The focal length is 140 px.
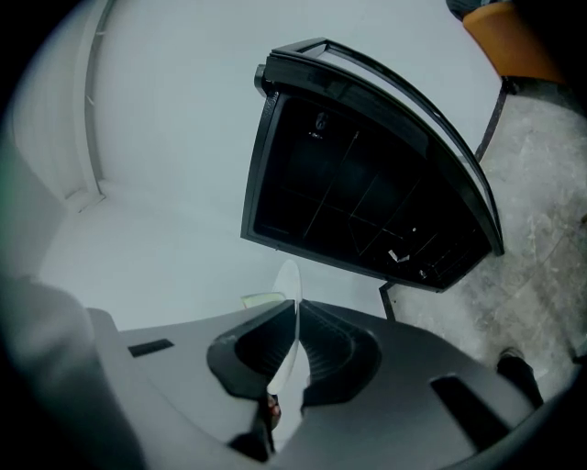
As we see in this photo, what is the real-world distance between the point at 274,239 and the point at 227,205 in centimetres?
49.8

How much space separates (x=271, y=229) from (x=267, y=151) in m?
0.209

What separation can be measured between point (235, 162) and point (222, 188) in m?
0.164

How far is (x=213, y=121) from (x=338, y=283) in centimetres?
113.4

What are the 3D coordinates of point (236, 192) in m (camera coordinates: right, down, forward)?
(-0.314, -0.207, 0.656)

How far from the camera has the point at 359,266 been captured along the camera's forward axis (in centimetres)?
40.9

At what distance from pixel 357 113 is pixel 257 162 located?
0.634 ft

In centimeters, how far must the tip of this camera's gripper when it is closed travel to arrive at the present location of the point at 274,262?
71.4

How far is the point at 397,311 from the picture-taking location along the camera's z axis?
0.782 metres

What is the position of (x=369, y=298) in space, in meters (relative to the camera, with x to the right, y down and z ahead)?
(0.505, 0.467, 0.864)

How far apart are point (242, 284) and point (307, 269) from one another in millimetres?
411

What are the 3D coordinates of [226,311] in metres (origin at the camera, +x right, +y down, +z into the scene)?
(-0.330, 0.363, 0.546)

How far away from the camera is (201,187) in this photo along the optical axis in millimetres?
644

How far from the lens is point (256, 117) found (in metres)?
0.443

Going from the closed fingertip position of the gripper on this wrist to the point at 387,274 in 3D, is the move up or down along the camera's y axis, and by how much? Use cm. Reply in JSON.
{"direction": "down", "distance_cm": 9.5}

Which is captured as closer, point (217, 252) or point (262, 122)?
point (262, 122)

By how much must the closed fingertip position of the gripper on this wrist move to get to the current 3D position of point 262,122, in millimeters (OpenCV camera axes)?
(-54, -246, 94)

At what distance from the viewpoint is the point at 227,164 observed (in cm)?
56.7

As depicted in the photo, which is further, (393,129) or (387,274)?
(387,274)

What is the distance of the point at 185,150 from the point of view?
0.513 meters

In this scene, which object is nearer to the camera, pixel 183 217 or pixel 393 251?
pixel 393 251

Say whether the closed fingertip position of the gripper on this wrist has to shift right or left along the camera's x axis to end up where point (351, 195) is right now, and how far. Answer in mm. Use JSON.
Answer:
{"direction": "right", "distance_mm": 238}

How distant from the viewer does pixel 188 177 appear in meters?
0.607

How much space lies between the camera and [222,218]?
2.528 ft

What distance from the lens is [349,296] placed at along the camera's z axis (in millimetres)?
844

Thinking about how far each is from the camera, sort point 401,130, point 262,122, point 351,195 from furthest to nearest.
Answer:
point 351,195
point 262,122
point 401,130

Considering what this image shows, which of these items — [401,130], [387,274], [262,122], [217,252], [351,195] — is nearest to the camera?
[401,130]
